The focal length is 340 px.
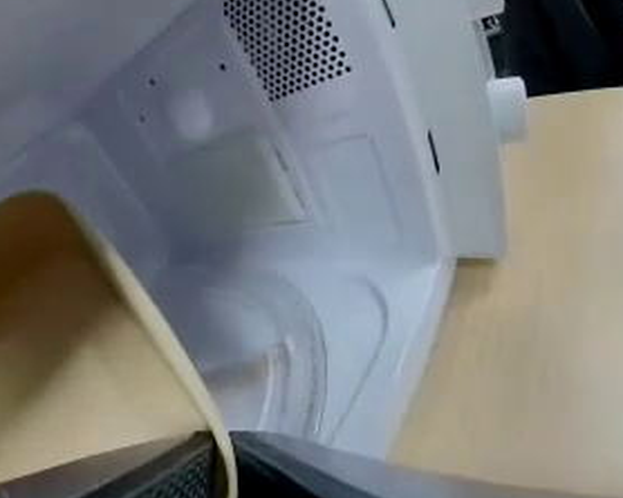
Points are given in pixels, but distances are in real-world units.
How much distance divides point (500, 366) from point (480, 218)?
0.277ft

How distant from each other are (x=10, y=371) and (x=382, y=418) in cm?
17.2

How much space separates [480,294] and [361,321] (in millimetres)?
78

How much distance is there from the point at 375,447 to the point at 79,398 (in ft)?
0.424

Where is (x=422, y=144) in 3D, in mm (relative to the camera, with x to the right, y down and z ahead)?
(57, -52, 173)

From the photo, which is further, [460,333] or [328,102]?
[460,333]

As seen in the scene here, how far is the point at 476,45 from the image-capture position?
0.514 feet

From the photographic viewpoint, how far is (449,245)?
205mm

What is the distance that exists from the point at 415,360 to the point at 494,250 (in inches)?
3.71

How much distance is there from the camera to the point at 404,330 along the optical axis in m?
0.173

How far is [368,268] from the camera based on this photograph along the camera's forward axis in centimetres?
20.9

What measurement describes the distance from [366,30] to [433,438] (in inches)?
7.11

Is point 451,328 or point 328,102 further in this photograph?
point 451,328

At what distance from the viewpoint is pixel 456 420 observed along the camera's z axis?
0.489 ft

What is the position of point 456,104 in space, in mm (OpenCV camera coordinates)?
(77, -74, 173)

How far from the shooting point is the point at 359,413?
0.487 feet

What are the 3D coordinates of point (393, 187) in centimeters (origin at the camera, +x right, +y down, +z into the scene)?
(4.3, -3.1, 17.9)

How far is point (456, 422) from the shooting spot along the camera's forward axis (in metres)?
0.148

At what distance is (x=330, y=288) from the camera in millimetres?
209

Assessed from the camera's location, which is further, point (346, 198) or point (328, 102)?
point (346, 198)

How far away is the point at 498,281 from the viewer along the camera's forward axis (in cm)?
20.8
